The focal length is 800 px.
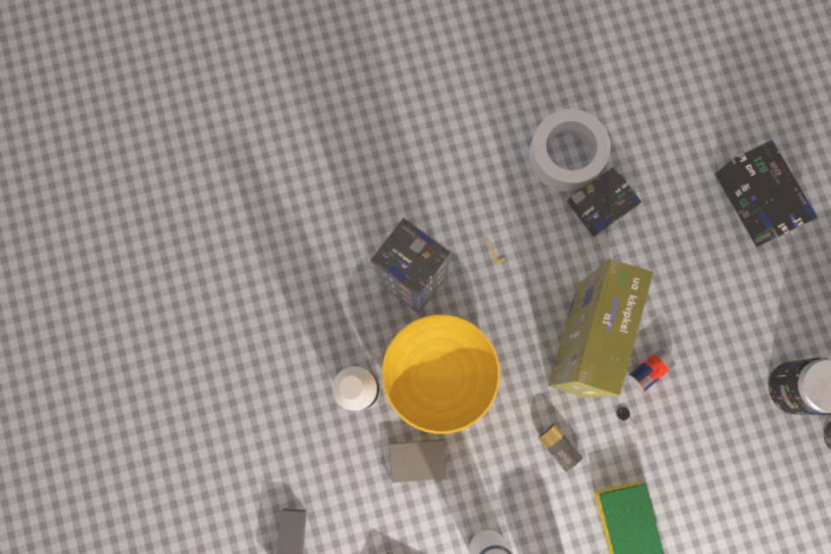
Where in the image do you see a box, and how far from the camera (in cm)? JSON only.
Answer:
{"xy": [601, 331], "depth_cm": 97.1}

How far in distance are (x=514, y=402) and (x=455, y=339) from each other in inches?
4.97

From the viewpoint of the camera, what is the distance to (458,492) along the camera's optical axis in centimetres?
115.0

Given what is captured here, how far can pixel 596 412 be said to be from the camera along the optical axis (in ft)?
3.826

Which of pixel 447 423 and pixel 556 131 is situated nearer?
pixel 447 423

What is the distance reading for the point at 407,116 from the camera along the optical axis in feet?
4.075

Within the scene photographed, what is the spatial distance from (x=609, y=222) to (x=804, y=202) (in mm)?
270

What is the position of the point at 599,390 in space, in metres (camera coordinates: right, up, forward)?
(0.225, -0.140, 0.979)

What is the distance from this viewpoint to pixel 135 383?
3.873ft

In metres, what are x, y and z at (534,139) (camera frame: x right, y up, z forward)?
(0.176, 0.203, 1.184)

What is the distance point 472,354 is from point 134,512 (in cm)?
53.8

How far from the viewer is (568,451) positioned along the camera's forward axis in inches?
44.33

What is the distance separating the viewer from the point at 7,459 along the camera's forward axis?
1165mm

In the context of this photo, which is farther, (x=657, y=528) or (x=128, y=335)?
(x=128, y=335)

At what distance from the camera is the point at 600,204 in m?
1.188

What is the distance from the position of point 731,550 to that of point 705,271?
402 mm

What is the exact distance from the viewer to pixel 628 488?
1111mm
